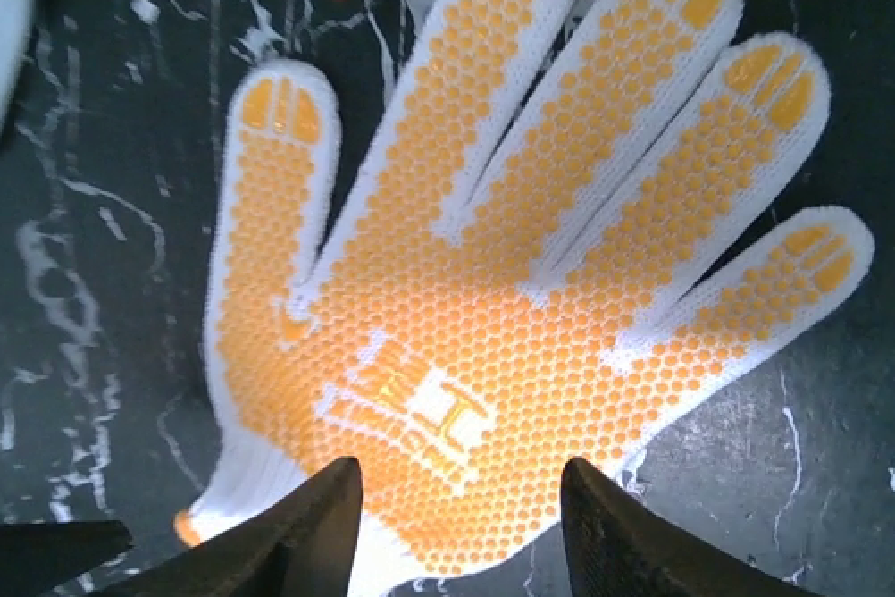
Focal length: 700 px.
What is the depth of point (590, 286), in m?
0.179
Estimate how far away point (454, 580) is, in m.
0.236
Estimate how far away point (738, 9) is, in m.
0.150
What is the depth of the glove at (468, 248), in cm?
19.8
